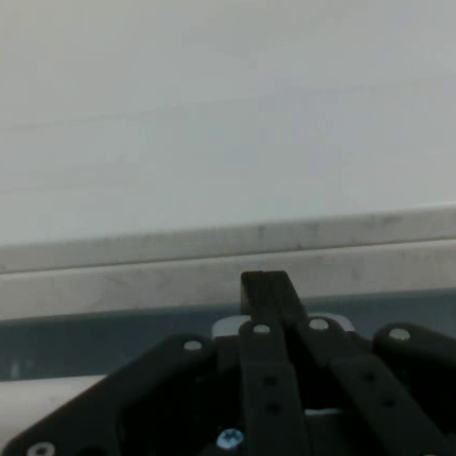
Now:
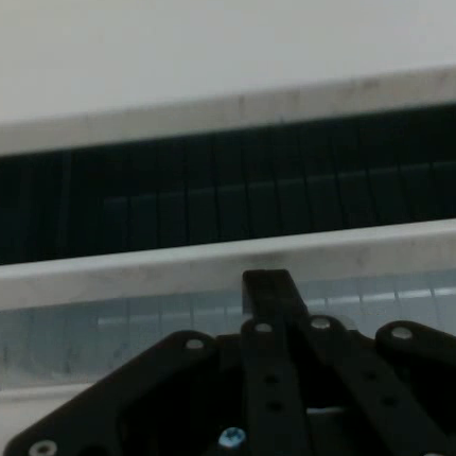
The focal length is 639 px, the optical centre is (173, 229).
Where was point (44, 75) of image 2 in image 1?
[63, 194]
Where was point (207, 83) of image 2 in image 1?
[226, 211]
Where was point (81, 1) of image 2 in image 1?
[101, 115]
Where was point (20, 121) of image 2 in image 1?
[39, 242]
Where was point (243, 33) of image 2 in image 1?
[262, 158]
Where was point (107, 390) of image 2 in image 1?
on the gripper
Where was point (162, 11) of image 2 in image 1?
[181, 130]
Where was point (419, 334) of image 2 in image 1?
on the gripper
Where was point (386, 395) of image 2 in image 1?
on the gripper
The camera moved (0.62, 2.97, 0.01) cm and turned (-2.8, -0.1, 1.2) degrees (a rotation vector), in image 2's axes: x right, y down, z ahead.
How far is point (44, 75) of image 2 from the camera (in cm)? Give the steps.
In image 1: (63, 194)
Lens distortion: small
Without the rotation = (63, 194) rotated by (2.8, 0.1, -1.2) degrees = (63, 165)
Shift in y = 165 - 75 = 90 px
Pixels from centre = 165 - 229 = -64 px
Depth = (focal length × move down - pixels from centre × move ahead) / shift = (639 × 2.97 - (-64) × 0.01) / 90 = (1897.83 - (-0.64)) / 90 = 1898.47 / 90 = 21.1 cm
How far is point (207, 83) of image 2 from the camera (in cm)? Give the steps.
In image 1: (226, 211)
Lens distortion: small
Without the rotation = (226, 211) rotated by (2.8, 0.1, -1.2) degrees = (227, 179)
Shift in y = 179 - 83 = 96 px
Pixels from centre = 179 - 229 = -50 px
Depth = (focal length × move down - pixels from centre × move ahead) / shift = (639 × 2.97 - (-50) × 0.01) / 96 = (1897.83 - (-0.5)) / 96 = 1898.33 / 96 = 19.8 cm
